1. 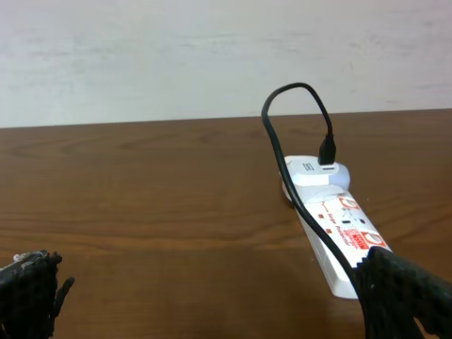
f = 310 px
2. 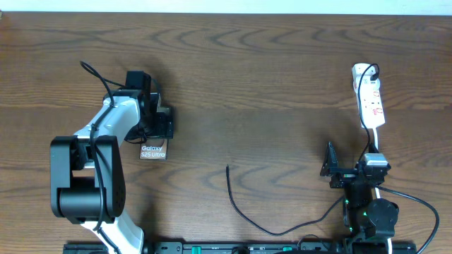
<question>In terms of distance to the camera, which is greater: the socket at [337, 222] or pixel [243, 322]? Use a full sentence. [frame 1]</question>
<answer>Comparing pixel [243, 322] and the socket at [337, 222], the more distant object is the socket at [337, 222].</answer>
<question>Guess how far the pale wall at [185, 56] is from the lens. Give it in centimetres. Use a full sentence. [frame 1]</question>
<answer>Seen from the camera, the pale wall at [185, 56] lies at a depth of 55.0 centimeters.</answer>
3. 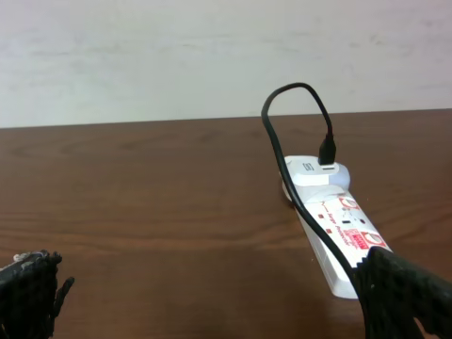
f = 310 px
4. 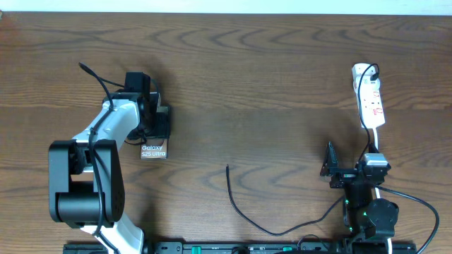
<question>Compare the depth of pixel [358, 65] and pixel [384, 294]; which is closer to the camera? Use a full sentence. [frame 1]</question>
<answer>Of pixel [358, 65] and pixel [384, 294], the lower depth value goes to pixel [384, 294].</answer>
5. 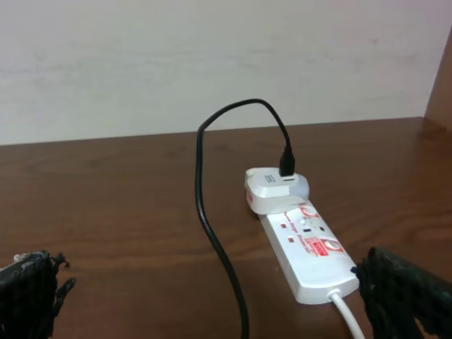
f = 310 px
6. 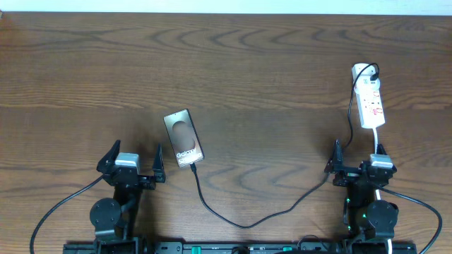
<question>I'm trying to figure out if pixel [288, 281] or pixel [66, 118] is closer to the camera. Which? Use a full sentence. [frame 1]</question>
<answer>In the depth comparison of pixel [288, 281] and pixel [66, 118], the closer one is pixel [288, 281].</answer>
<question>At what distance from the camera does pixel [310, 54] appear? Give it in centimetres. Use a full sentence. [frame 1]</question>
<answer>The range from the camera to pixel [310, 54] is 56.4 centimeters.</answer>
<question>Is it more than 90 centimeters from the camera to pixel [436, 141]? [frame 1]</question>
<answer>no</answer>
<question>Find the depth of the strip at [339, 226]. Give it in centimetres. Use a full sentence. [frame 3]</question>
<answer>The strip at [339, 226] appears at a camera distance of 31.8 centimeters.</answer>
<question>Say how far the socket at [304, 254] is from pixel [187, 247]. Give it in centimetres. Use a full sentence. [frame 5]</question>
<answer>Measured point to point, the socket at [304, 254] and pixel [187, 247] are 12.6 centimeters apart.</answer>
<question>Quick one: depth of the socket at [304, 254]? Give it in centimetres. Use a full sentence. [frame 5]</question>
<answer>The socket at [304, 254] lies at roughly 30.6 centimeters from the camera.</answer>
